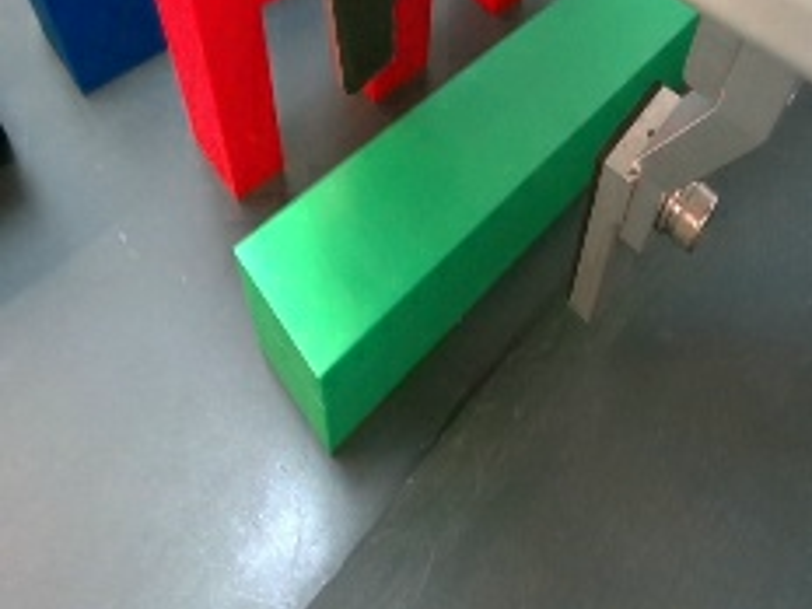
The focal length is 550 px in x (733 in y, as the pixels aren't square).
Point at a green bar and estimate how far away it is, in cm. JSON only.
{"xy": [365, 271], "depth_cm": 14.3}
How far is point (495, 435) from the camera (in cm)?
14.2
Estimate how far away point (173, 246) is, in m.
0.18
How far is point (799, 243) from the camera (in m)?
0.14
